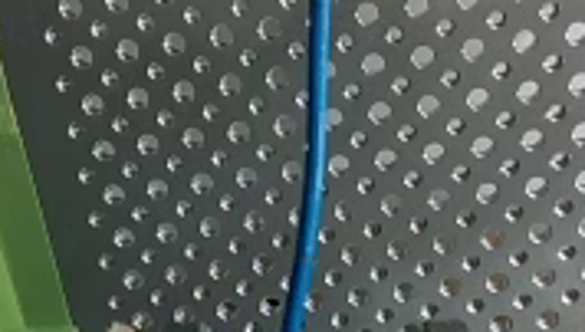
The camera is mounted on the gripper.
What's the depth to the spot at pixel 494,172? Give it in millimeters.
Around 411 mm.
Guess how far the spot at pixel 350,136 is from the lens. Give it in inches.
It's 16.3 in away.
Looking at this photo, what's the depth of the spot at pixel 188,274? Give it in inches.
Around 17.3 in.
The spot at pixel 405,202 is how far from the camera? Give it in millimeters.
Approximately 419 mm.
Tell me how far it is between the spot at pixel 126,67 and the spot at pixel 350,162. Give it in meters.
I get 0.101 m.
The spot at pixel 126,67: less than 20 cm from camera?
nope
